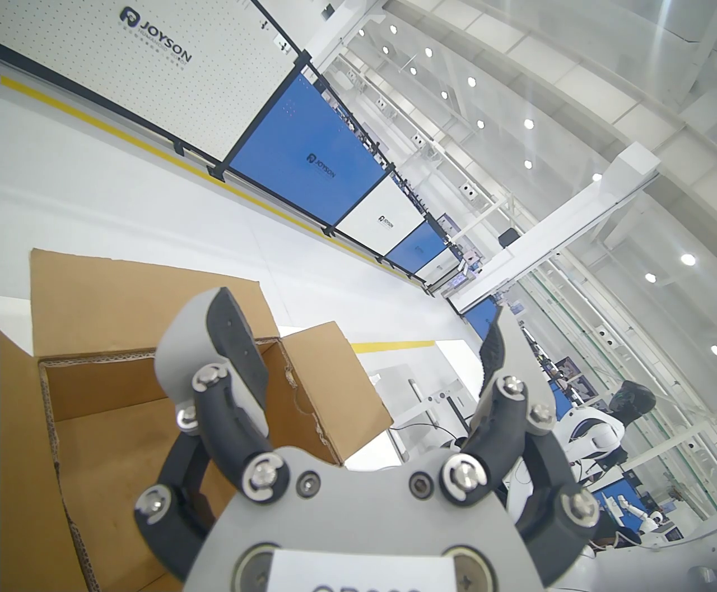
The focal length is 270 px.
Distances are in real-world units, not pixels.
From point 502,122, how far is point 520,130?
1.734ft

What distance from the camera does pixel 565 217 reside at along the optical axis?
646.3cm

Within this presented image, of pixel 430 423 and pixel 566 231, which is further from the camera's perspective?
pixel 566 231

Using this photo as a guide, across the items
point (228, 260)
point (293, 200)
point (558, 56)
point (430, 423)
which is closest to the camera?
point (228, 260)

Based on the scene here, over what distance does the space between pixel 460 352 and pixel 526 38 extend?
28.450ft

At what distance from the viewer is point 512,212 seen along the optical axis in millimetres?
7582

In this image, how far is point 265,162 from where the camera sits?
2.354 m

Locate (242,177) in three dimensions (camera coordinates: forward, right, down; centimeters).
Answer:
(236.6, -111.0, -107.4)

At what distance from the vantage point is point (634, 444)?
677.9 cm

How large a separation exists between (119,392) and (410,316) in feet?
13.463

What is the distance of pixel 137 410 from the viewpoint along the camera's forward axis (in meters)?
0.374

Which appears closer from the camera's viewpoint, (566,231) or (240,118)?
(240,118)

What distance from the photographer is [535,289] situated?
837.5 cm

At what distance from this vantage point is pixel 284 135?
2237 millimetres

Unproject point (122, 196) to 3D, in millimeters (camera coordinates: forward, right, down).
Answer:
(1345, -1290, -530)

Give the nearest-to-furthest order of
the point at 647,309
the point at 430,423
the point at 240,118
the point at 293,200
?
the point at 240,118
the point at 430,423
the point at 293,200
the point at 647,309

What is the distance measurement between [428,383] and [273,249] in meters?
2.209

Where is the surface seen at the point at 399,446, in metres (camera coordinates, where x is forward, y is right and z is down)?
(1.811, 0.231, 1.028)

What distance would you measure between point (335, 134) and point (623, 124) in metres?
7.180

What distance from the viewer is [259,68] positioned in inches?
69.70

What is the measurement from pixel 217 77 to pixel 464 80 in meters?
8.293

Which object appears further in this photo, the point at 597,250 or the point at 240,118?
the point at 597,250

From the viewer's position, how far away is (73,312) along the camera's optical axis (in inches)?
9.87
